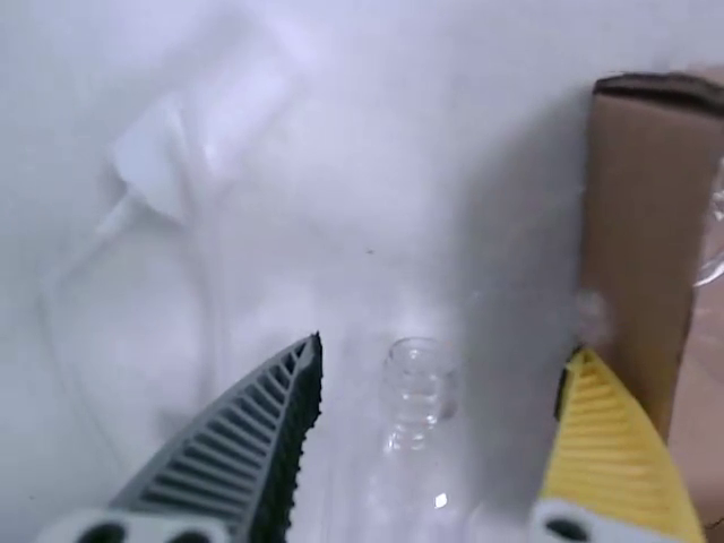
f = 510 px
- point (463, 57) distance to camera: 12 cm
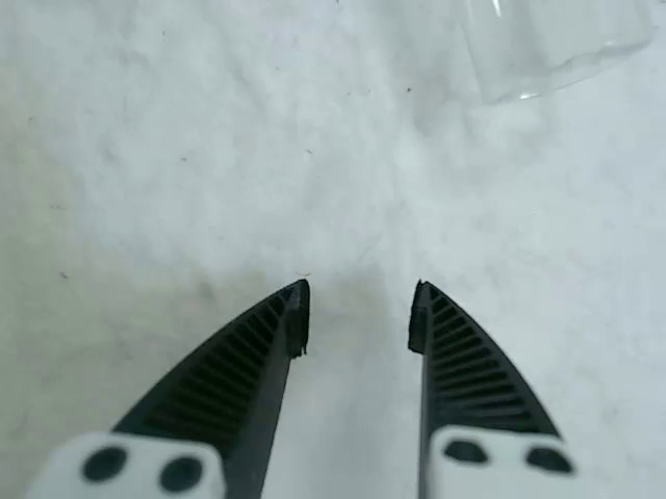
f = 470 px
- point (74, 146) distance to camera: 14 cm
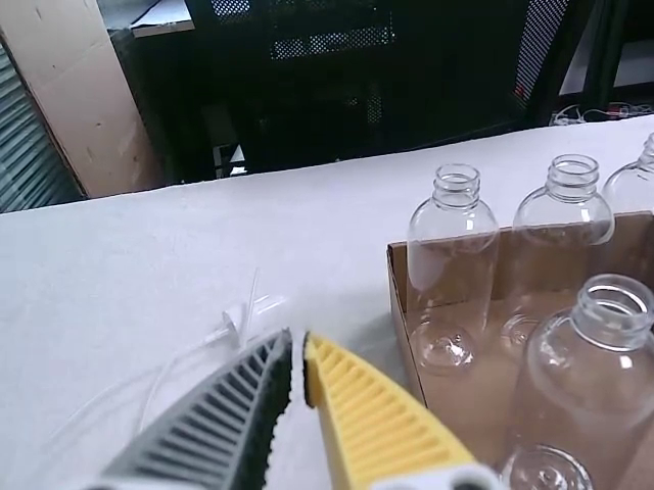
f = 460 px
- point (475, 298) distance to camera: 24 cm
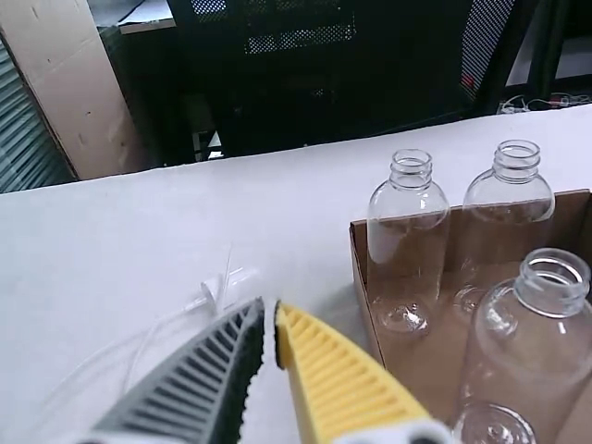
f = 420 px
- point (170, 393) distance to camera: 9 cm
